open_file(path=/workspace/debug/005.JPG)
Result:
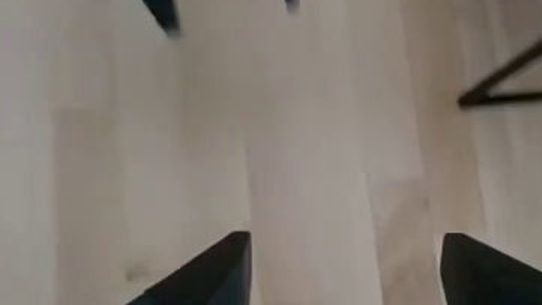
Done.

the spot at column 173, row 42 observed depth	38.8 cm
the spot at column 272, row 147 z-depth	37.7 cm
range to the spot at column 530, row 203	38.6 cm
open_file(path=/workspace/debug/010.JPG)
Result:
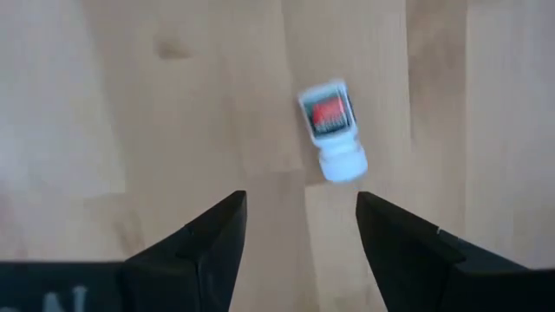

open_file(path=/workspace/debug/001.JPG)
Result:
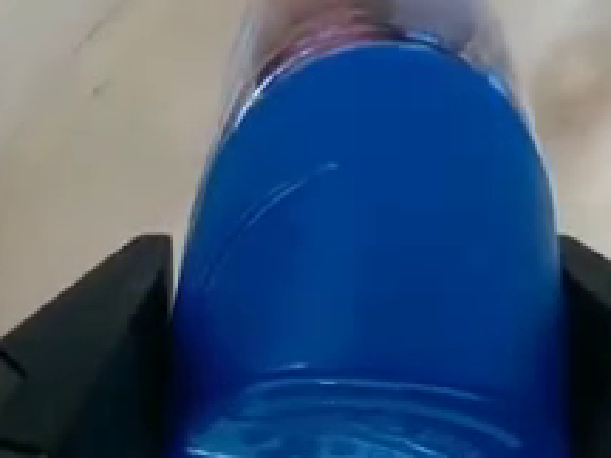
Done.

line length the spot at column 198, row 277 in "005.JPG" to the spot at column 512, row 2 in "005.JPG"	43.8 cm
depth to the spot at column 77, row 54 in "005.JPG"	37.8 cm
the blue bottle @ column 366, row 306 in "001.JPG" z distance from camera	8.4 cm
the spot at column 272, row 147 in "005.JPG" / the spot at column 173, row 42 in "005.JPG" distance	11.3 cm
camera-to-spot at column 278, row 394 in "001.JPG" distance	8.3 cm
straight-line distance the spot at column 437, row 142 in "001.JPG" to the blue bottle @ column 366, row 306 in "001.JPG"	1.8 cm
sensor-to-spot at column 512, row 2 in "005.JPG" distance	42.4 cm
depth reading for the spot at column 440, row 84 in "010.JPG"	21.8 cm
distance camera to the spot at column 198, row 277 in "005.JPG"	8.2 cm
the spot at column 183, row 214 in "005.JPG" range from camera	36.1 cm
